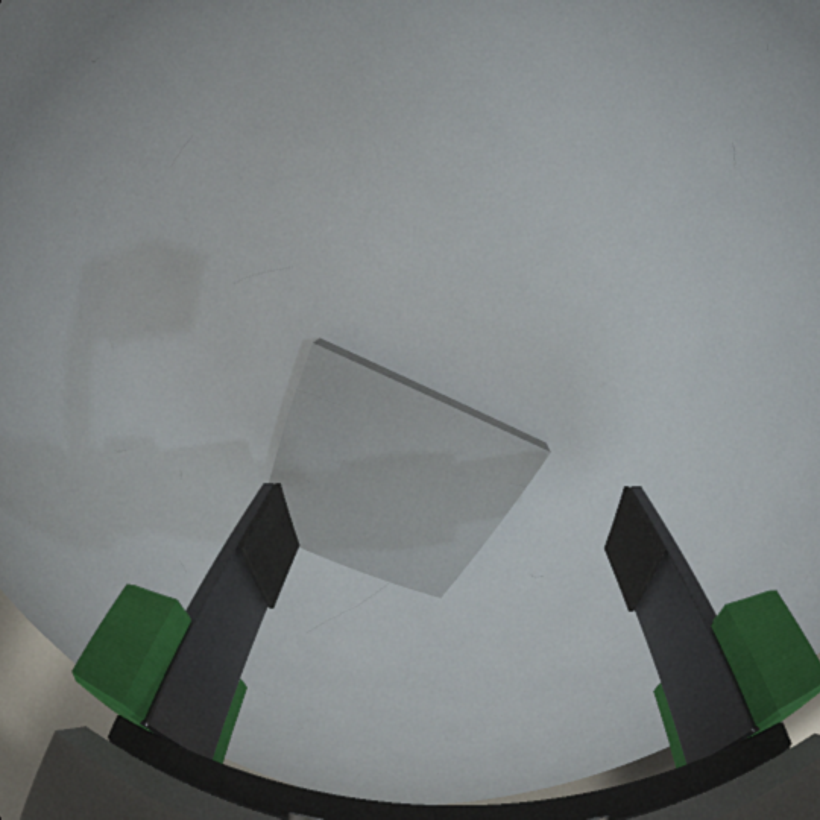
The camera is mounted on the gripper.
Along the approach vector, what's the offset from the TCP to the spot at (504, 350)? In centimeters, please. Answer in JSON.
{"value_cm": 3.0}
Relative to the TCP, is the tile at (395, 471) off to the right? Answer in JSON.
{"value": false}
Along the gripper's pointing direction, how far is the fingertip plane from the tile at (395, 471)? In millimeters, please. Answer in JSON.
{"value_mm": 22}
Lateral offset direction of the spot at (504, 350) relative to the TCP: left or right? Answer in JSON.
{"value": "right"}
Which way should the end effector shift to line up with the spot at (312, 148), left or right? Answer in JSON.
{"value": "left"}
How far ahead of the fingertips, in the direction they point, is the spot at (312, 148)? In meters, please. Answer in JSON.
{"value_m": 0.030}
